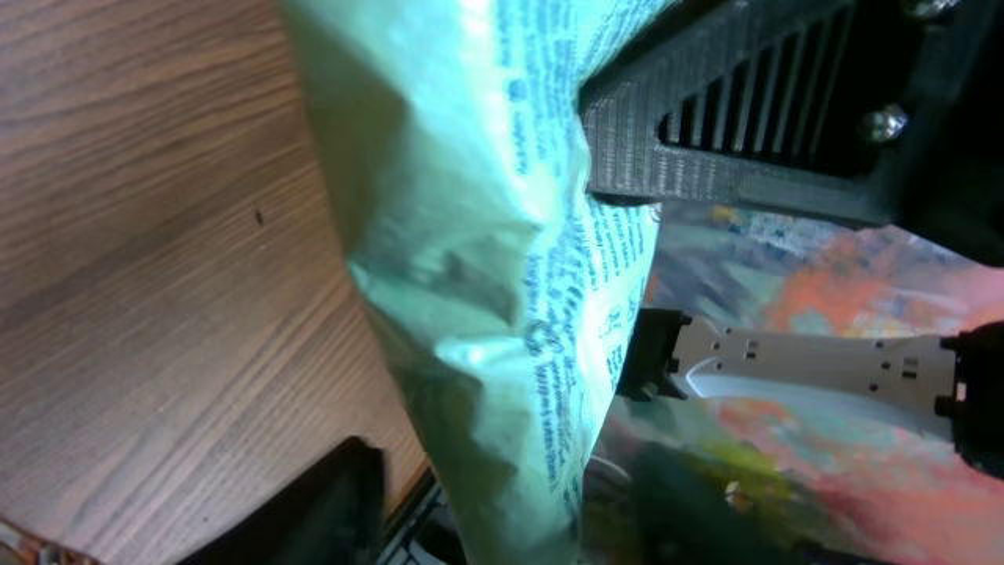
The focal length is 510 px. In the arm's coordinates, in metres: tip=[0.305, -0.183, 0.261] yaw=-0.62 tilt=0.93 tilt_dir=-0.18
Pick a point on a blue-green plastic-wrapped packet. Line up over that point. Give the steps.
Blue-green plastic-wrapped packet: pixel (499, 264)
Spot straight below the gripper: (498, 463)
Error right in the image ≈ -0.027 m
Error up in the image ≈ 0.040 m
Image right, in the arm's axes = (cos(yaw), sin(yaw)) = (cos(-0.62), sin(-0.62)) = (0.814, -0.581)
Image up, in the arm's axes = (-sin(yaw), cos(yaw)) = (0.581, 0.814)
Move = error right × image right + error up × image up = -0.027 × (0.814, -0.581) + 0.040 × (0.581, 0.814) = (0.001, 0.048) m
New position = tip + move = (0.305, -0.183) + (0.001, 0.048) = (0.306, -0.135) m
Length of the move = √(0.001² + 0.048²) = 0.048 m
Lined up already (within 0.02 m)? 0.048 ≥ 0.02, so no
